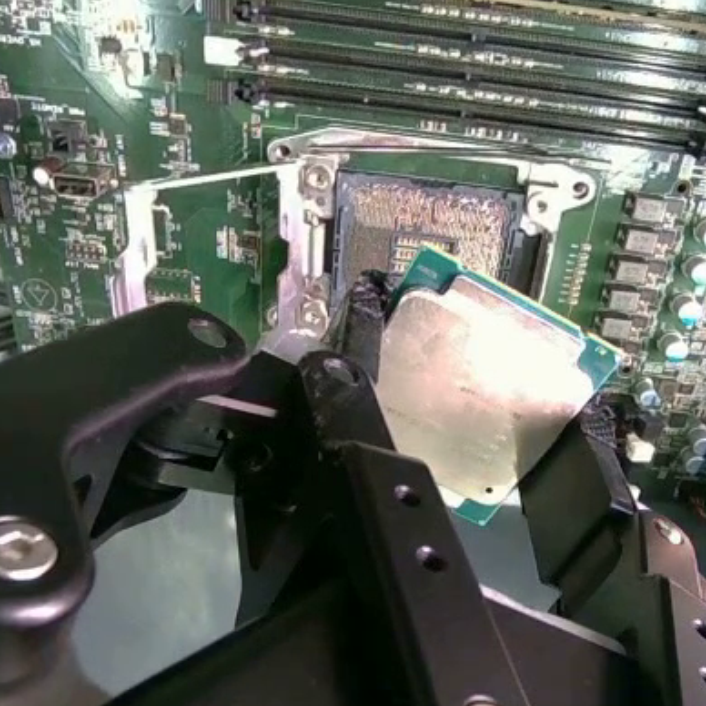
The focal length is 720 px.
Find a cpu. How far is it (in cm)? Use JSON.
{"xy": [475, 381], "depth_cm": 14.2}
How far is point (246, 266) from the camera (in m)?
0.24
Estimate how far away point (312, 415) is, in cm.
10.4
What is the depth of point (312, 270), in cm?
23.8
